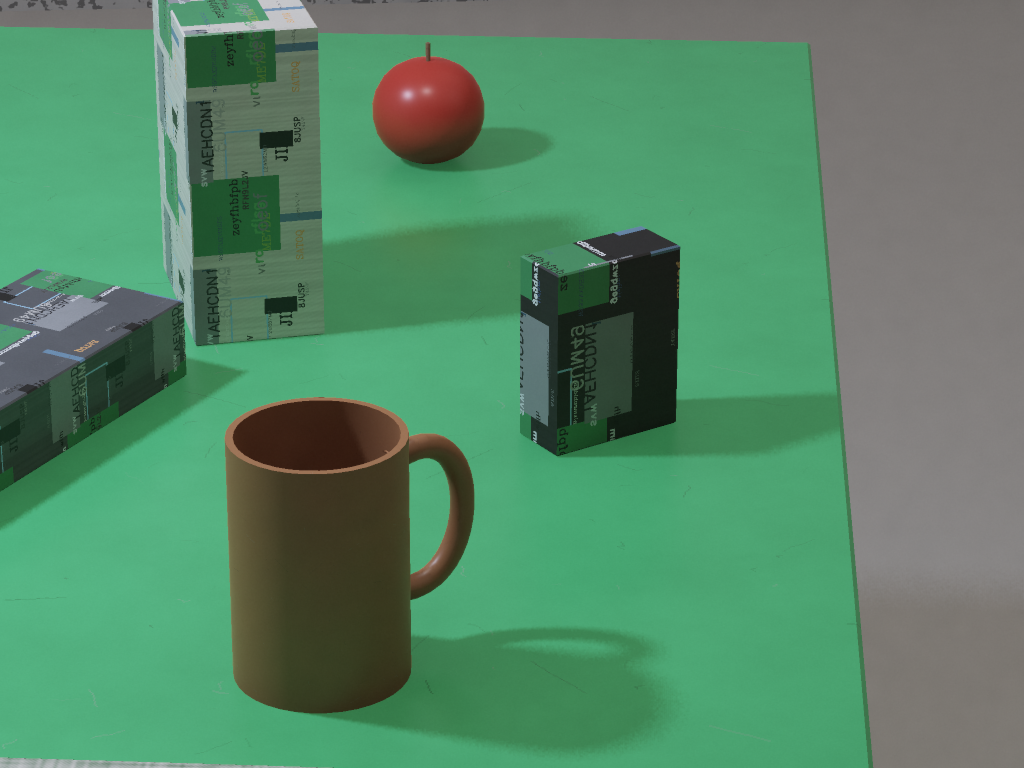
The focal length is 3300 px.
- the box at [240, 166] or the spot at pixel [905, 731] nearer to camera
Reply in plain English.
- In the depth comparison of the box at [240, 166] and the spot at pixel [905, 731], the closer one is the box at [240, 166].
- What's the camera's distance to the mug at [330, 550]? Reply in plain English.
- In this image, the depth of the mug at [330, 550] is roughly 4.0 feet.
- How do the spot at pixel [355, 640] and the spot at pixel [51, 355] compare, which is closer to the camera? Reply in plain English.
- Of the spot at pixel [355, 640] and the spot at pixel [51, 355], the camera is closer to the spot at pixel [355, 640].
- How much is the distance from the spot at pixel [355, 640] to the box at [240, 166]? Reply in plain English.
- A straight line from the spot at pixel [355, 640] to the box at [240, 166] would be 1.2 feet long.
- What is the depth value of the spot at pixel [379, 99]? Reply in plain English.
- The estimated depth of the spot at pixel [379, 99] from the camera is 5.9 feet.
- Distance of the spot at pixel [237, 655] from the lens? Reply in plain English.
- The distance between the lens and the spot at pixel [237, 655] is 4.2 feet.
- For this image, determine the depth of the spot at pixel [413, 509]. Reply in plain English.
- Along the camera's viewing axis, the spot at pixel [413, 509] is 4.7 feet out.
